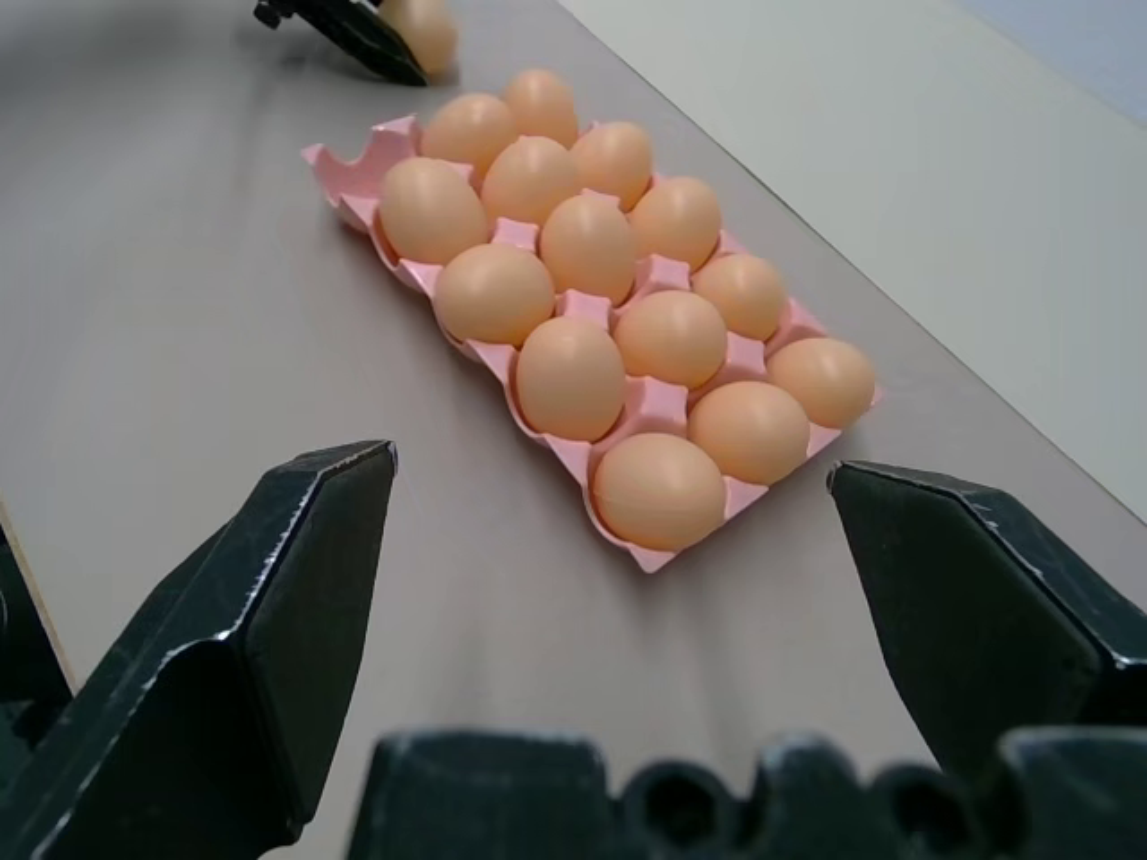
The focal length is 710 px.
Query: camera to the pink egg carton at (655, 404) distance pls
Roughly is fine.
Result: about 25 centimeters
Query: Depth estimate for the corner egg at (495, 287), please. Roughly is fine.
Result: about 25 centimeters
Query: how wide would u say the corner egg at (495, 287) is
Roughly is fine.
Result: about 4 centimeters
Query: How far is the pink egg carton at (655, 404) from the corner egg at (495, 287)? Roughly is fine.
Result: about 7 centimeters
